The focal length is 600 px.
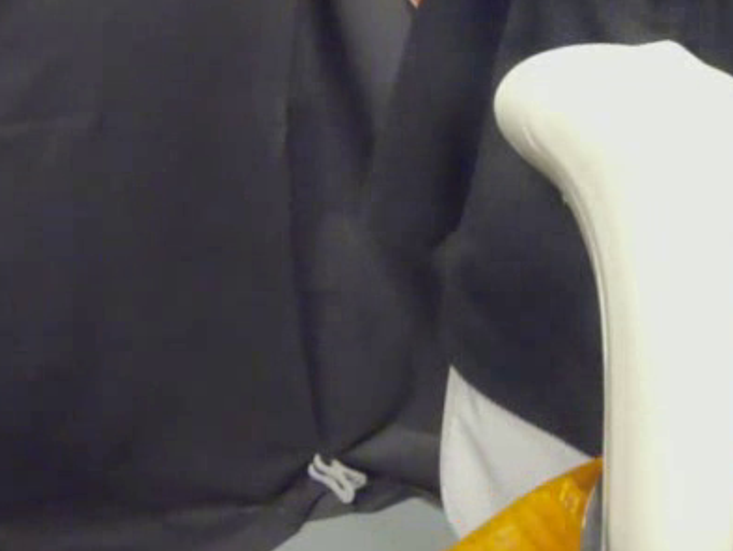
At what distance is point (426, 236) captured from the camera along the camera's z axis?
323 mm

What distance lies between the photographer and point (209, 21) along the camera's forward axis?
75.3 centimetres

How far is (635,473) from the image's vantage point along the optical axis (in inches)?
4.20

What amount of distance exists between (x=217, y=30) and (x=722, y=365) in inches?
32.49

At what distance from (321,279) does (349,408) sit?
1.209 ft

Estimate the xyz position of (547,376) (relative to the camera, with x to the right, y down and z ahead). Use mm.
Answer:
(88, 58, 288)

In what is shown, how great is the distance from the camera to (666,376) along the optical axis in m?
0.110

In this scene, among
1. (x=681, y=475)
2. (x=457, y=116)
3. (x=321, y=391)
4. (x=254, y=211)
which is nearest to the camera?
(x=681, y=475)

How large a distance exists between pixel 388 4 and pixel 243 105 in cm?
26.8

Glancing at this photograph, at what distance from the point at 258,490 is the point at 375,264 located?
63.8 cm

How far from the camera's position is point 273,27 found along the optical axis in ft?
2.662

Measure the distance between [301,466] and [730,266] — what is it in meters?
1.301

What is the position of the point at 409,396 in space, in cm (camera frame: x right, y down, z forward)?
(8.2, 30.9, 135.6)

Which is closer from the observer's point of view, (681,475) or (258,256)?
(681,475)

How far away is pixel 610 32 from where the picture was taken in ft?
0.699

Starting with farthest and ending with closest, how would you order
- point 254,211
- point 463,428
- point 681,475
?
point 254,211
point 463,428
point 681,475

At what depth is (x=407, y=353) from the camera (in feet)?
4.209

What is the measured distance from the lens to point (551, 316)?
0.269 m

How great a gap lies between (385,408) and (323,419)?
154mm

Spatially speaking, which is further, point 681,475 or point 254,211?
point 254,211

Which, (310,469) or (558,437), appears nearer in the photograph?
(558,437)

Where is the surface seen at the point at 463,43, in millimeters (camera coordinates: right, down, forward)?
(38, -124, 267)

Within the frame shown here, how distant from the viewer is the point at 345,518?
51.07 inches
